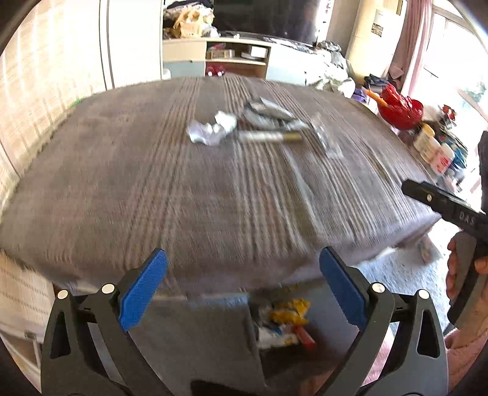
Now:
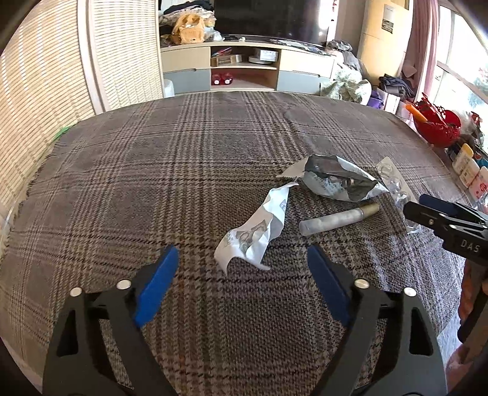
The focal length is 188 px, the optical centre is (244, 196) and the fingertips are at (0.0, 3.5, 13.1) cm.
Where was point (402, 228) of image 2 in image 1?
[323, 151]
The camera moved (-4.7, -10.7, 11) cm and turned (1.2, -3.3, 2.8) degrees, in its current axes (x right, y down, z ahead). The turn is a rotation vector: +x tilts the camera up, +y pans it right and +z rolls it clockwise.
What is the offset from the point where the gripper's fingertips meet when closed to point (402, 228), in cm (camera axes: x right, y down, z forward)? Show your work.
Match in image 1: (323, 151)
Lens distortion: too large to triangulate
Estimated depth ~ 16.2 cm
Right of the camera ~ 18.7 cm
Down from the camera ~ 3.7 cm
From the fingertips = (right, down, depth) - fingertips = (18.7, 3.7, 16.2) - (0.0, 3.5, 13.1) = (18.7, 0.2, 3.1) cm
Would the fingertips close on that exact spot? no
